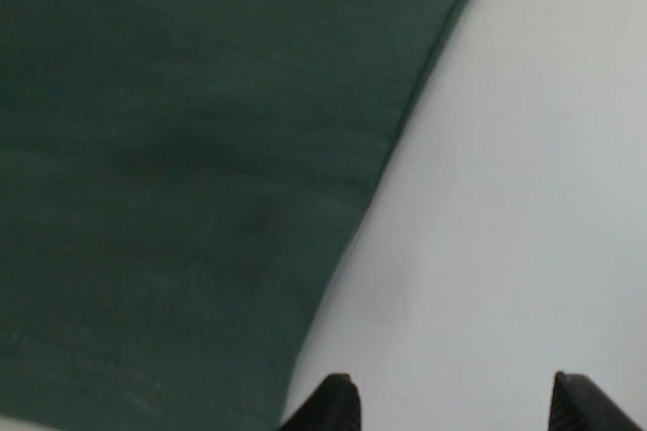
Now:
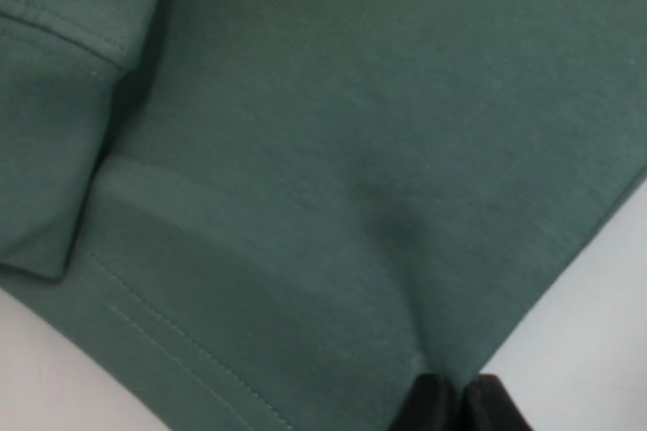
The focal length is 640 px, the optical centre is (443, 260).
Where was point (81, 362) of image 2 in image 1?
out of view
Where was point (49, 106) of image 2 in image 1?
out of view
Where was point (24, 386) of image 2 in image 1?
out of view
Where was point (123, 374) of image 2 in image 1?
out of view
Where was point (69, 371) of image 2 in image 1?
out of view
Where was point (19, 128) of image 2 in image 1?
out of view
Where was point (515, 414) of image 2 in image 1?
on the gripper
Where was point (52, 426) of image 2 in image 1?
out of view
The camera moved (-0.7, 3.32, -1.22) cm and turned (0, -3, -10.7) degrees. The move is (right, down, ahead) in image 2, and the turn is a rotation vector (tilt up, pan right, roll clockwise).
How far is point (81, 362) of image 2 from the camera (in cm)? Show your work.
Same point in image 1: out of view, so can't triangulate
Estimated depth ~ 19.8 cm
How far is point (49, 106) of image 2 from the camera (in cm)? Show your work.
Same point in image 1: out of view, so can't triangulate
Estimated depth ~ 15.6 cm
